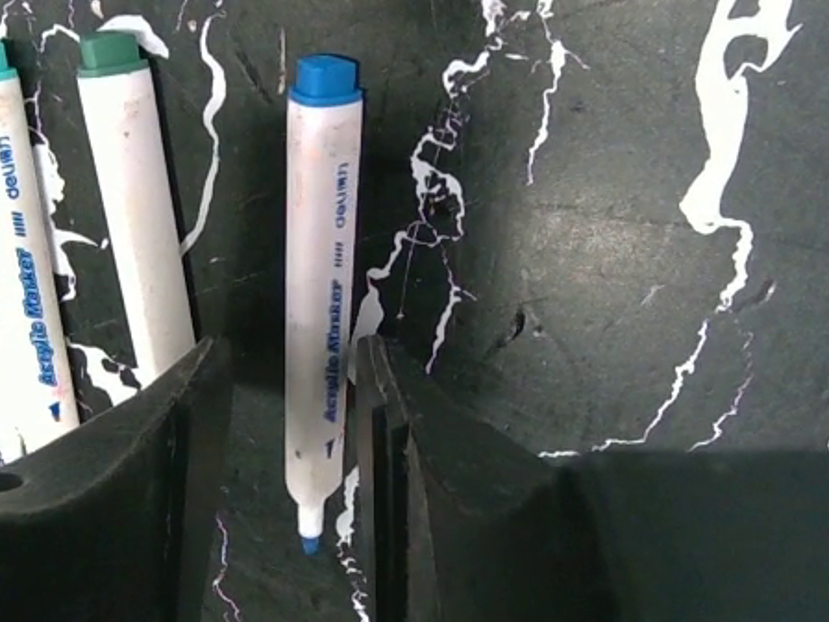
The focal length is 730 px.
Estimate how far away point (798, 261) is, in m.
0.131
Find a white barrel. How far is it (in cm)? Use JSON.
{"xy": [324, 119], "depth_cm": 12.3}
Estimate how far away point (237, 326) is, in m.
0.155
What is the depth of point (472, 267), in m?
0.141
